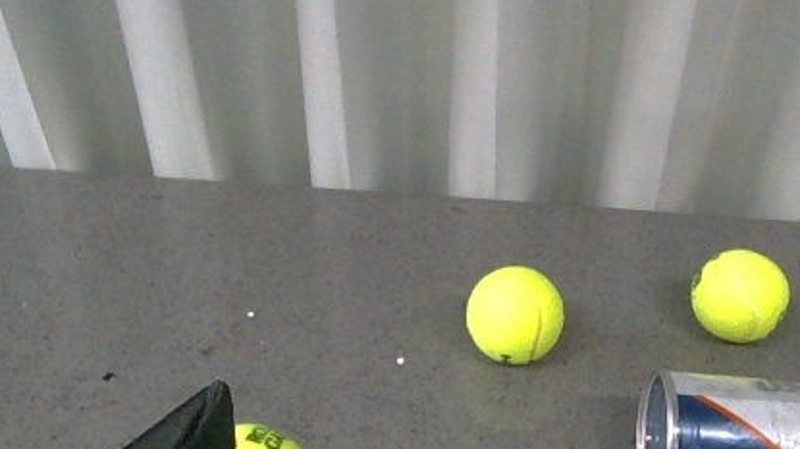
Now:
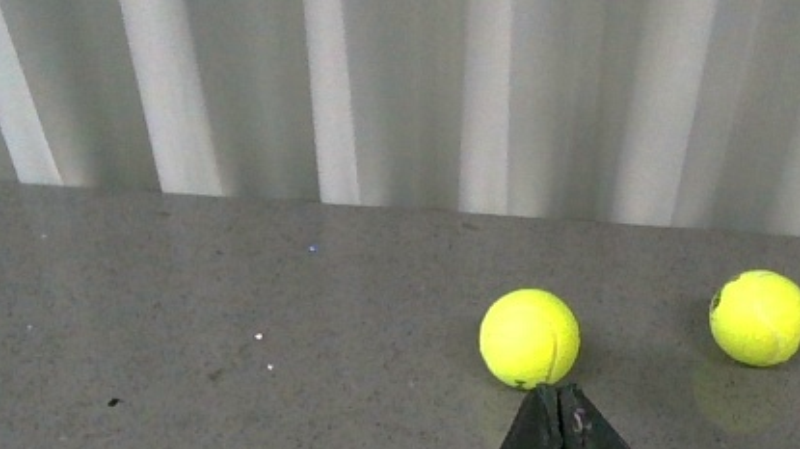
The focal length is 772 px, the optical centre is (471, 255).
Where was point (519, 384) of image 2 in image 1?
[505, 358]
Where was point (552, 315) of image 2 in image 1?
[537, 291]
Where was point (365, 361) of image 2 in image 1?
[355, 338]
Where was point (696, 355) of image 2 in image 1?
[678, 332]
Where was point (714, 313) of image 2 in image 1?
[695, 291]
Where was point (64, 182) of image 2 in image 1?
[58, 166]
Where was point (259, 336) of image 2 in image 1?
[251, 314]
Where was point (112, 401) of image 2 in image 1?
[107, 376]
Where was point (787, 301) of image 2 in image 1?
[766, 279]
